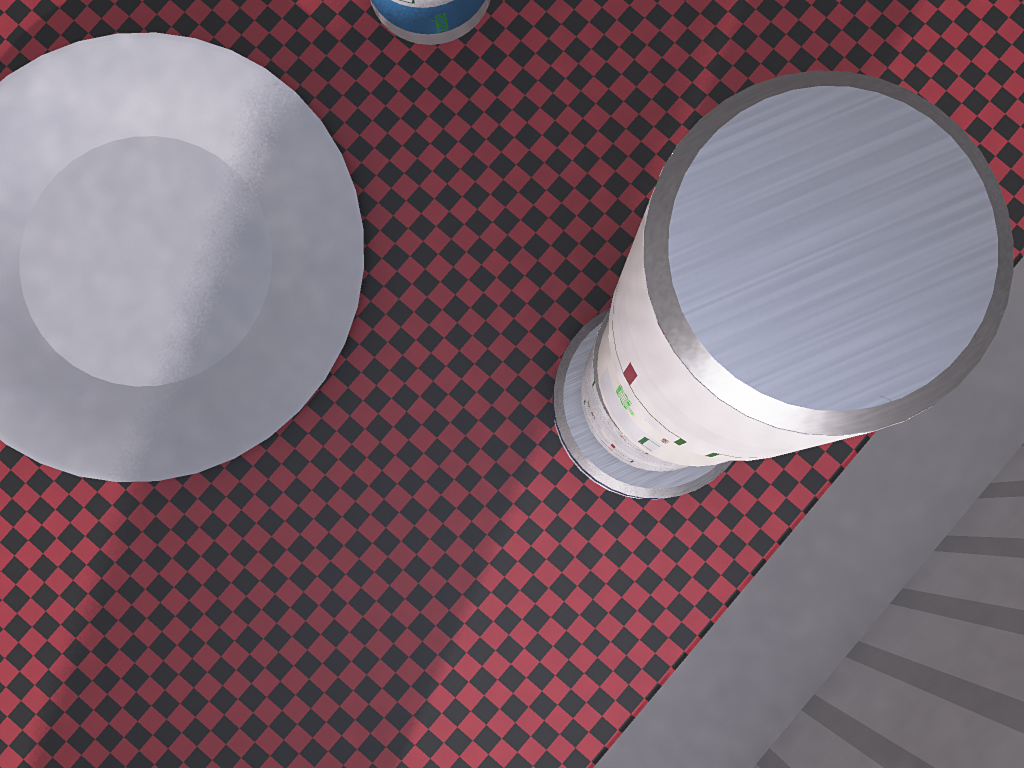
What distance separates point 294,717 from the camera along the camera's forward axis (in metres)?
0.65

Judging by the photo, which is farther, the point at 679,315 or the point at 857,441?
the point at 857,441

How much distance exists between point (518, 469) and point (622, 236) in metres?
0.11

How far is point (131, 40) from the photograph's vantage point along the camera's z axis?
0.66 meters

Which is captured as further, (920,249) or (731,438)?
(731,438)

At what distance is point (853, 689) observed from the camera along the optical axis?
115.9 cm

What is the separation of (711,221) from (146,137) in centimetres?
46.1

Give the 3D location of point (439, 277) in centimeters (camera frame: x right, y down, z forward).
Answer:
(-3.2, -4.8, 66.9)

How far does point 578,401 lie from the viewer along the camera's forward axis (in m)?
0.63

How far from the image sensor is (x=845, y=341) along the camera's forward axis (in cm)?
26.2

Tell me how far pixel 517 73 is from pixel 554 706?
28.2 cm

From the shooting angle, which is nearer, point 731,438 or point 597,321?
point 731,438

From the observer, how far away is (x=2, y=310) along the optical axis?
66.2 cm

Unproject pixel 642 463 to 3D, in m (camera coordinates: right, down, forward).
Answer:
(0.051, 0.031, 0.581)

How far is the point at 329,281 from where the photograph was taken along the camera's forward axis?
654 millimetres

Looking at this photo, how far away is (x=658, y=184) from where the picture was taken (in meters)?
0.27

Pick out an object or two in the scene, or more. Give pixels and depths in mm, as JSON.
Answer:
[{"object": "can", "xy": [810, 269], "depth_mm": 263}]

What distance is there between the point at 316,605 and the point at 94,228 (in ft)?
0.64
